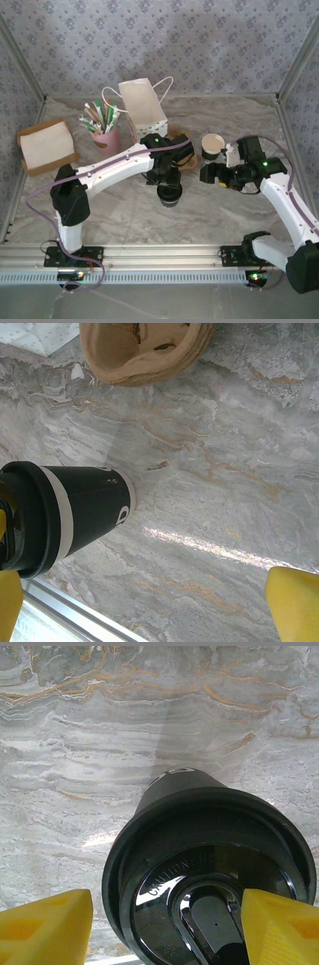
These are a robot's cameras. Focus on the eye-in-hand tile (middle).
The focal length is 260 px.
the takeout coffee @ x=84, y=506 offset left or right of the jaws: 4.4 centimetres left
the takeout coffee @ x=84, y=506 approach-axis distance ahead of gripper: 10.1 centimetres
